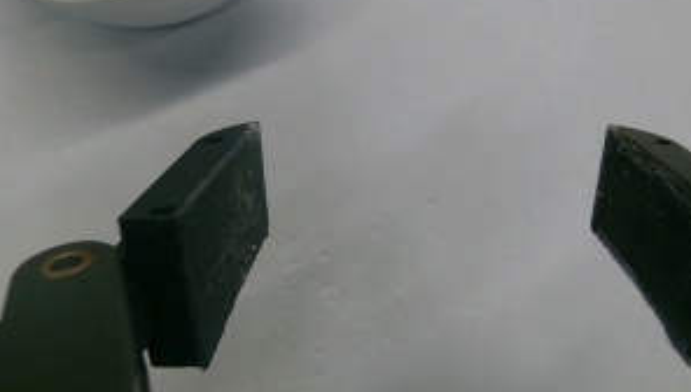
The distance from the camera to pixel 517,85 is 17cm.
Pixel 393,246 appears at a camera distance of 16cm.
The range from the camera to pixel 524,292 is 15cm.
The depth of pixel 552,311 is 15cm.
Pixel 54,220 and pixel 640,199 differ in depth, and the closer of them is pixel 640,199.
The range from the camera to pixel 211,281 is 9cm.
